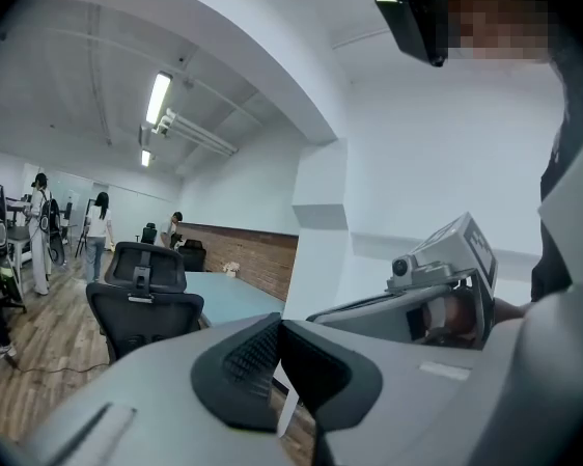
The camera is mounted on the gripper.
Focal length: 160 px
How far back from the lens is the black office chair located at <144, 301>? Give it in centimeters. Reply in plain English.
44 cm, roughly.

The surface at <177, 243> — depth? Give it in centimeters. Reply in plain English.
Approximately 290 cm.

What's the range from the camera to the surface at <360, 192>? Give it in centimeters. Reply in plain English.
Roughly 120 cm.

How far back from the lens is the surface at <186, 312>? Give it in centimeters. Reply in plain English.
Roughly 61 cm.

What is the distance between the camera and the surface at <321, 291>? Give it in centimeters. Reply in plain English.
That's 115 cm.

